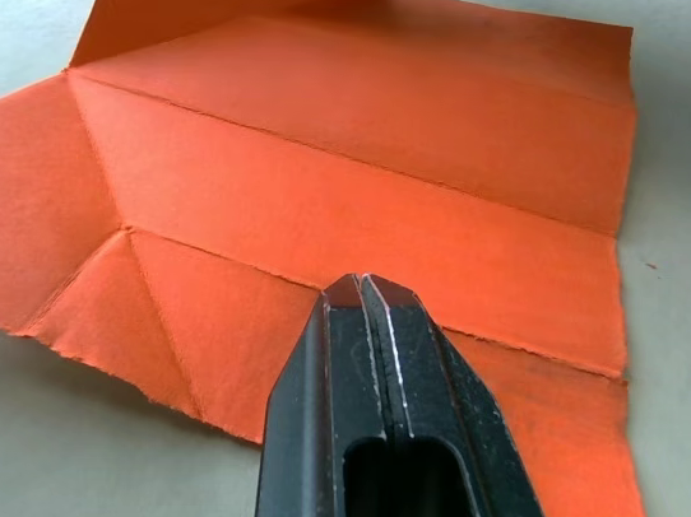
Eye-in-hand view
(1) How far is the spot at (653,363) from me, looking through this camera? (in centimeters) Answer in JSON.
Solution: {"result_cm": 10.5}
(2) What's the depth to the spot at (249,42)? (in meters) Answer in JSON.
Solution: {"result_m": 0.147}
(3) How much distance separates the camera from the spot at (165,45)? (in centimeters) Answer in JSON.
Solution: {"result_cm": 14.2}
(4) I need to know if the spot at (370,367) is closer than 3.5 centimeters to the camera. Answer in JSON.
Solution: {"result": false}
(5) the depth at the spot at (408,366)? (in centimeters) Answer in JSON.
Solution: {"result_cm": 6.5}
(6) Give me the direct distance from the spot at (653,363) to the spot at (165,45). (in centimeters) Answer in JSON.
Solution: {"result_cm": 14.7}
